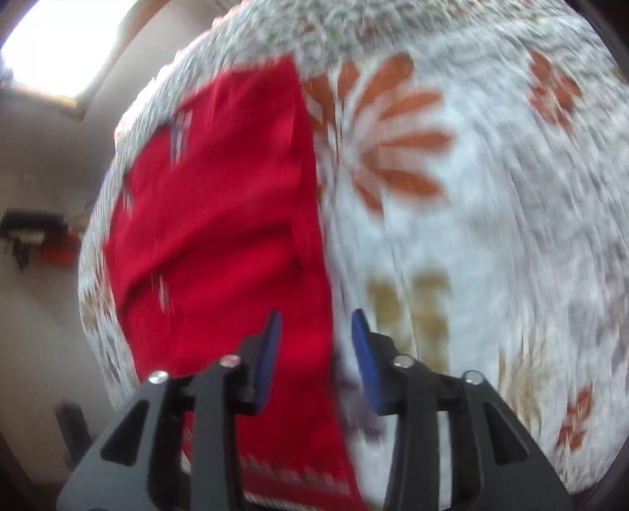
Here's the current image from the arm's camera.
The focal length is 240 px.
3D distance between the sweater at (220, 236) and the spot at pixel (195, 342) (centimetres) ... 12
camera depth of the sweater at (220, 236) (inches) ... 8
